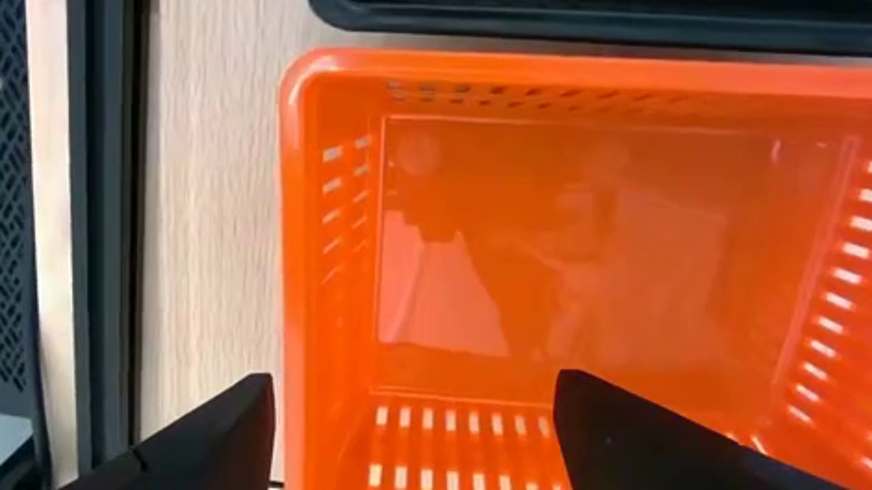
Would a 45 mm advance of the TCP along its approach vector fall short of the orange basket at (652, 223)? Return a boolean.
Answer:
true
Looking at the image, how far left or right of the fingertips is the orange basket?
Answer:
right by 82 mm
Which direction along the image's vertical axis must the gripper shift to point at the orange basket?
Answer:
up
